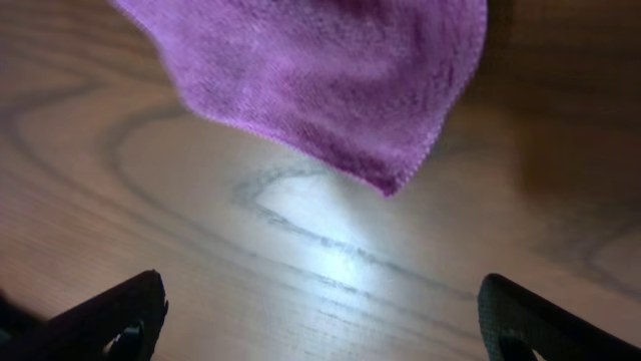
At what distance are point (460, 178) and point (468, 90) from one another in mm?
33

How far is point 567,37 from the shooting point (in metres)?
0.105

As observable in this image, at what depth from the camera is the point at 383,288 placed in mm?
151

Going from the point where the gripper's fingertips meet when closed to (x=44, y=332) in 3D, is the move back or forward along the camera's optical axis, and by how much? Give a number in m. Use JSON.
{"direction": "back", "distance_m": 0.036}

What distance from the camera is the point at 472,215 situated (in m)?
0.129

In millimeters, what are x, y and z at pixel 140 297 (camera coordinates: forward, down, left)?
(83, 31, 46)

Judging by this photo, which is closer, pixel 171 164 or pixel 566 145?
pixel 566 145

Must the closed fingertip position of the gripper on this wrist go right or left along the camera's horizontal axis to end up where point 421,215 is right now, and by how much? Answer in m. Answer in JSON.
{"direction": "right", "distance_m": 0.044}

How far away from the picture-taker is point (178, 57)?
12.5 centimetres

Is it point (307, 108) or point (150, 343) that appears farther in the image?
point (307, 108)

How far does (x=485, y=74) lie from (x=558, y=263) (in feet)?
0.250

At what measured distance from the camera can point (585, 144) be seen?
0.110 m

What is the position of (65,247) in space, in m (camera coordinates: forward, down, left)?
(0.231, 0.049, 0.181)

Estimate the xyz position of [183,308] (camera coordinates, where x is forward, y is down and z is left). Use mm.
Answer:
(203, 81, 84)

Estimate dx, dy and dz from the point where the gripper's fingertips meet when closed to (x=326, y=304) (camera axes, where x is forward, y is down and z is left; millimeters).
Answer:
(69, 28, -4)

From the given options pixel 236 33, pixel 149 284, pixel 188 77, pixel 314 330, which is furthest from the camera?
pixel 314 330

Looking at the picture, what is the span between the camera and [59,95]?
194 mm

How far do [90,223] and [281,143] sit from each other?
15.9 centimetres

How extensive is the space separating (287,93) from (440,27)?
0.200 feet

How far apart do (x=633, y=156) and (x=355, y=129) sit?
93 millimetres

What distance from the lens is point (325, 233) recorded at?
0.154m

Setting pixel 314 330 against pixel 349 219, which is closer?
pixel 349 219

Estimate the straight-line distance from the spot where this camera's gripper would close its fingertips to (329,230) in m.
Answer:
0.060

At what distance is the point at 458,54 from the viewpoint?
0.345 feet

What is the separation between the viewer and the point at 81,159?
0.202m

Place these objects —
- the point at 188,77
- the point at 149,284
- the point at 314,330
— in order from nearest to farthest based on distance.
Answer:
the point at 149,284
the point at 188,77
the point at 314,330

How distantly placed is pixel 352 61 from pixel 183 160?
4.20 inches
